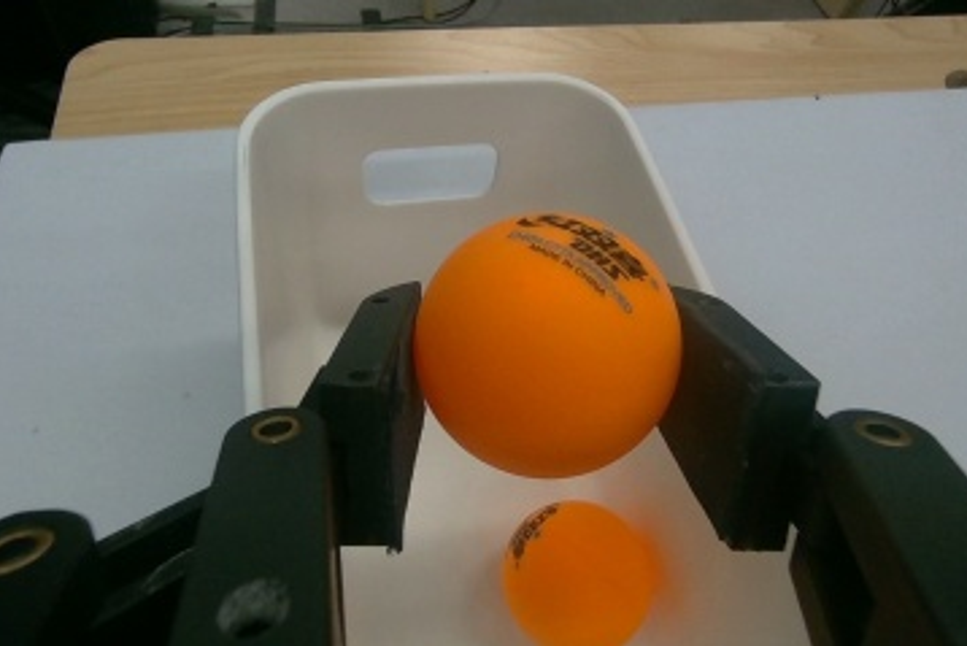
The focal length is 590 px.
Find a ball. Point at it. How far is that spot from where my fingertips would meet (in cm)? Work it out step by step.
Where the fingertips would meet: pixel (530, 334), depth ≈ 11.2 cm
Ball: pixel (579, 563), depth ≈ 15.4 cm
Forward = object depth - fingertip depth = 15.4 - 11.2 = 4.2 cm
Right of the fingertips ≈ 1.7 cm
Down from the fingertips ≈ 6.1 cm
Straight-line distance = sqrt(forward^2 + right^2 + down^2) = sqrt(4.2^2 + 1.7^2 + 6.1^2) = 7.6 cm
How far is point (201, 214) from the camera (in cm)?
24.9
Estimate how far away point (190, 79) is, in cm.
32.4
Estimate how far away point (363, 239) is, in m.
0.195
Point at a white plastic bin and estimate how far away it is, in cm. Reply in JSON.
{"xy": [401, 144], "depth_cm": 16.9}
